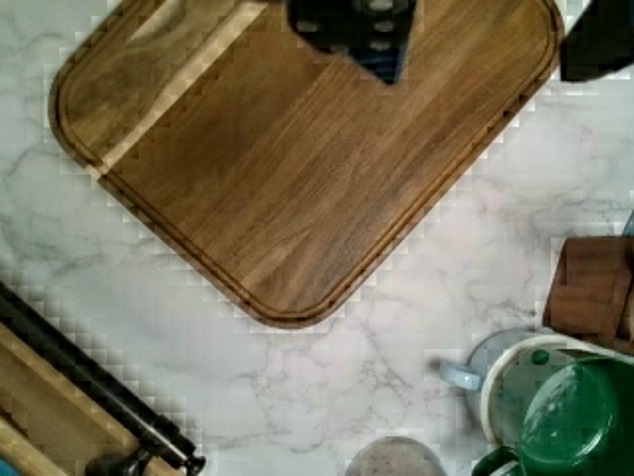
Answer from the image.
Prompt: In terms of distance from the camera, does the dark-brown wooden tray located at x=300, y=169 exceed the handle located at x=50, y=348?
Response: yes

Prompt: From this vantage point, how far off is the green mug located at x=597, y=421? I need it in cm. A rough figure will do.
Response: 46

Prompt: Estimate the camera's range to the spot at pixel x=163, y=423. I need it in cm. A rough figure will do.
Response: 46

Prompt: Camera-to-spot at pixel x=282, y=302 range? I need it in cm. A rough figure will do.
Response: 53

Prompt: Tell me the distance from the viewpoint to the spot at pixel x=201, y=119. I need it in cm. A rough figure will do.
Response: 53

